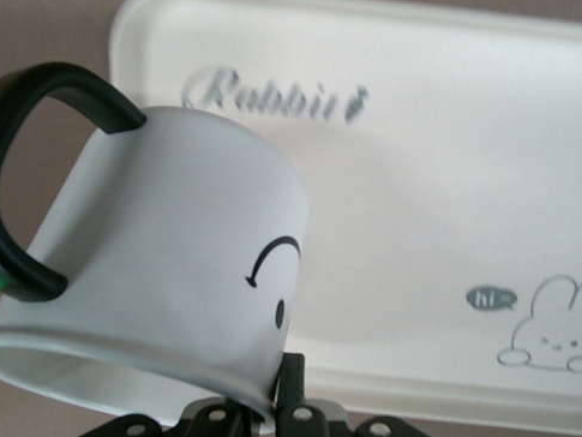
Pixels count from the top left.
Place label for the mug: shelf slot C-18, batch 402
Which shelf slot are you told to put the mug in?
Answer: Slot C-18
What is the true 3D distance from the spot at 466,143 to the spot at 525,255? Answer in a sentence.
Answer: The estimated distance from the spot at 525,255 to the spot at 466,143 is 7.0 cm.
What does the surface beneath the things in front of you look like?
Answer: Plain and brownish
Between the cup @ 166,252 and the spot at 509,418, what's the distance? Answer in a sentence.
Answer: A straight line from the cup @ 166,252 to the spot at 509,418 would be 24.9 cm long.
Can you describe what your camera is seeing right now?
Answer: A white mug with a black handle and a simple face drawn on it is tipped over, with its open end toward the bottom of the view, next to my black gripper. Behind it is a white tray with the word "Rabbit" and a small rabbit drawing saying "hi". Both are seen against a plain brownish surface.
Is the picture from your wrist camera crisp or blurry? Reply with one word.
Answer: Blurry
